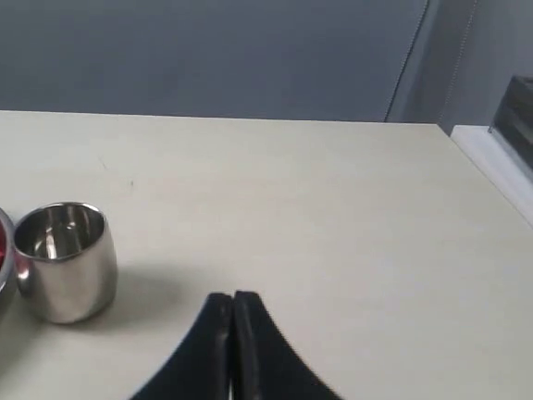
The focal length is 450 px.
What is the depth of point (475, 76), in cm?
84.9
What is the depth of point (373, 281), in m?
0.422
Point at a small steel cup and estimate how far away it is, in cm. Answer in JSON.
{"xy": [80, 259], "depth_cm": 32.3}
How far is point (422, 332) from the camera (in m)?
0.380
